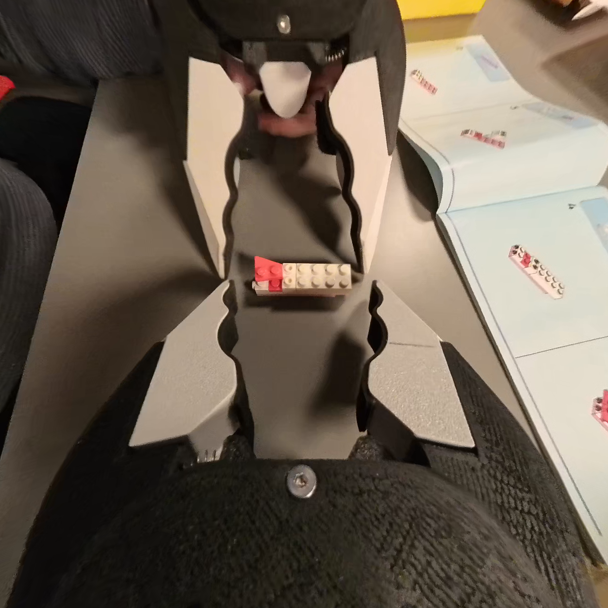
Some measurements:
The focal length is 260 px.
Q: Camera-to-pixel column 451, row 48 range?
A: ~9.5 in.
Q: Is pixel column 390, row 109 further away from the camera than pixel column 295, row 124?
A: No.
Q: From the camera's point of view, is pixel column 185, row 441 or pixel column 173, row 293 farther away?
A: Pixel column 173, row 293.
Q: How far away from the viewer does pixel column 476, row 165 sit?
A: ~6.6 in.
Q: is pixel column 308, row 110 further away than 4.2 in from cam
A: Yes.
